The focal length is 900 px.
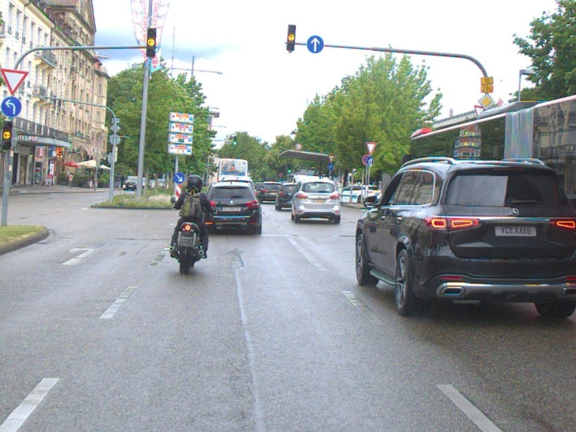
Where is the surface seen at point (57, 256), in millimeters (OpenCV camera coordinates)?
(-4440, 746, 17314)

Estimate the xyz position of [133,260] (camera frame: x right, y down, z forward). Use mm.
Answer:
(-2881, 801, 16821)

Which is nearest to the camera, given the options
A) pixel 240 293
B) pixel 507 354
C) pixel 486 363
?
pixel 486 363

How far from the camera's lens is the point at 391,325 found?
9.76 metres

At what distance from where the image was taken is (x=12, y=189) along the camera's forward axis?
223ft

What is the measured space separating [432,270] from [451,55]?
2153 centimetres

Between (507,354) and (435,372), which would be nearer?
(435,372)

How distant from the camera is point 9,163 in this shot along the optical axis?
249 ft

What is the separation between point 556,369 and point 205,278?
741 cm

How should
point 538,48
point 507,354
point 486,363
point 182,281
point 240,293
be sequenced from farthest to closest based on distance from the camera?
1. point 538,48
2. point 182,281
3. point 240,293
4. point 507,354
5. point 486,363

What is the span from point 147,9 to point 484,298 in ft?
141

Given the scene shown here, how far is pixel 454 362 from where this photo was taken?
25.6 feet

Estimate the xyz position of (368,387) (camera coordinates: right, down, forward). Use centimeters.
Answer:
(61, 124, 694)

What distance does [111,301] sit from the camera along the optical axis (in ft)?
37.3

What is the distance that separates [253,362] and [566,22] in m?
39.1

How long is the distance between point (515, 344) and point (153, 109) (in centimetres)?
4535

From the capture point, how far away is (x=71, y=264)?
1587 cm

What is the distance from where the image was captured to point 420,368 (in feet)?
24.9

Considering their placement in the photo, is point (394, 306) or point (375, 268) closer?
point (394, 306)

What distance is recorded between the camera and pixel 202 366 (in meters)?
7.48

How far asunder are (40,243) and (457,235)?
13874mm

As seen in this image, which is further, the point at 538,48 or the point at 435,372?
the point at 538,48

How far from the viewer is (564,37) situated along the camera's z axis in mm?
42311
